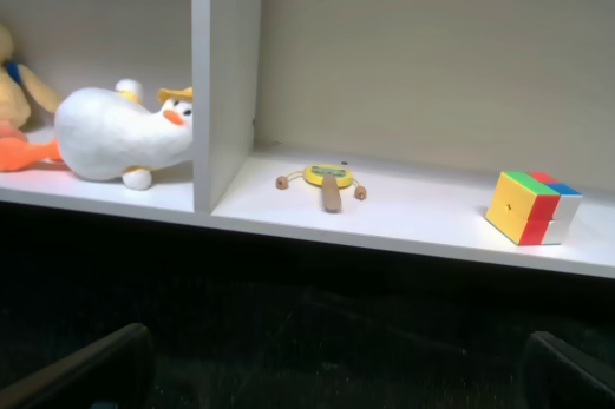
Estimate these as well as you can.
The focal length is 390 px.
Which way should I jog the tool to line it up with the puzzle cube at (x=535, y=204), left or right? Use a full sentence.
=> In the photo, the puzzle cube at (x=535, y=204) is found to the right of the gripper.
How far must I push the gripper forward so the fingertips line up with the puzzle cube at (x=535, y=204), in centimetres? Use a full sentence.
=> For the fingertips to be even with the puzzle cube at (x=535, y=204), the arm must advance 21.2cm.
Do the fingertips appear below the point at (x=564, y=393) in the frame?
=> No.
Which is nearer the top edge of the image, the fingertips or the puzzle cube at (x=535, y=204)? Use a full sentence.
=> The puzzle cube at (x=535, y=204) is nearer the top of the image than the fingertips.
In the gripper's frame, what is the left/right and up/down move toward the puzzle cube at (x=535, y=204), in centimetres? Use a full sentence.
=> The alignment correction needed for the puzzle cube at (x=535, y=204) in the end effector's frame is 15.7cm right and 6.7cm down.
